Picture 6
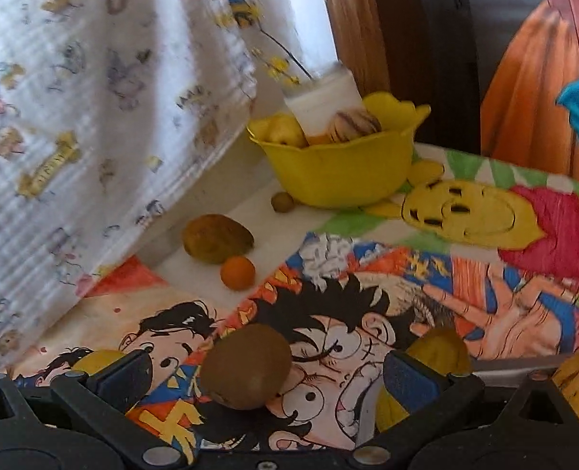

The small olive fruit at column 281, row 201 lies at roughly 439 millimetres from the camera.
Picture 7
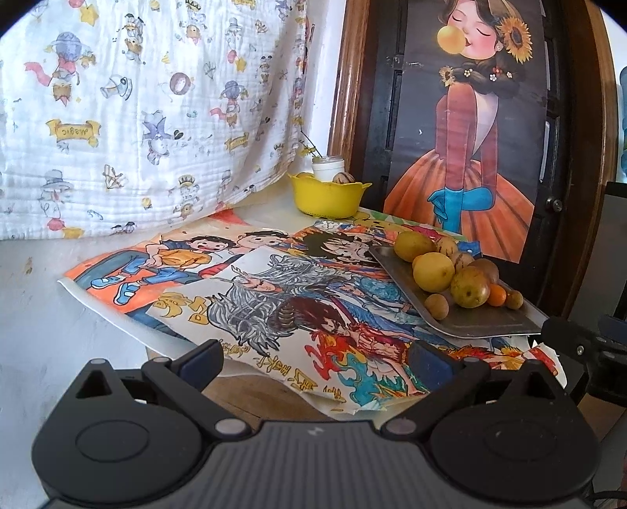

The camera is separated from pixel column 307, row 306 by 272 millimetres.
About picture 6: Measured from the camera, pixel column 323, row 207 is 435 millimetres away.
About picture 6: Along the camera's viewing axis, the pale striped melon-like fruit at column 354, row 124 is 327 millimetres out.
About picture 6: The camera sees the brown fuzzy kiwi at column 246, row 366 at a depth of 210 millimetres.
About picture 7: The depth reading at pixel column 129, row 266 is 301 millimetres.
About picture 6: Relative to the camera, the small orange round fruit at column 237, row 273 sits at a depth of 330 millimetres.
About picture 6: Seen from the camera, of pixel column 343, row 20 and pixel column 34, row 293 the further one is pixel column 343, row 20.
